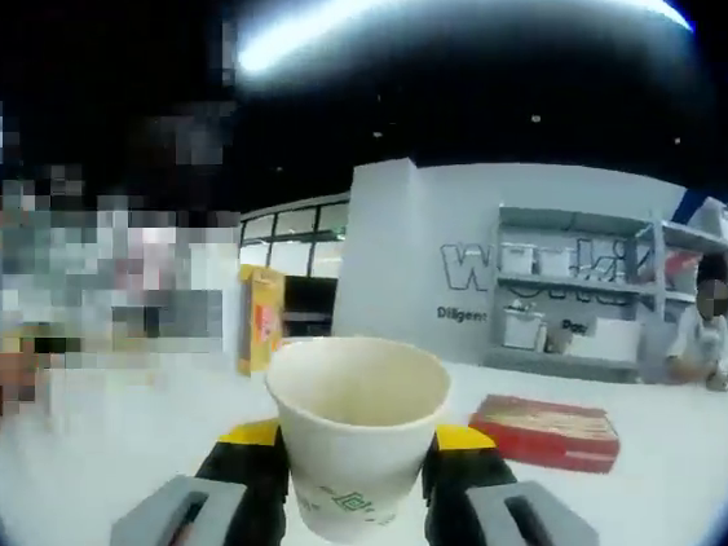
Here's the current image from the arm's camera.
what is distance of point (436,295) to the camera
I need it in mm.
2708
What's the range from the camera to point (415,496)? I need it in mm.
201
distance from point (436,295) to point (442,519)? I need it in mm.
2761
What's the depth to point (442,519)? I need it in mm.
47
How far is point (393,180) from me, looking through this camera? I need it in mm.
3092
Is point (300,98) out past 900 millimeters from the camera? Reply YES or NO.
YES.
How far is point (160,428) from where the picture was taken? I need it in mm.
228
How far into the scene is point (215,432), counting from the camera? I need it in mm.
267
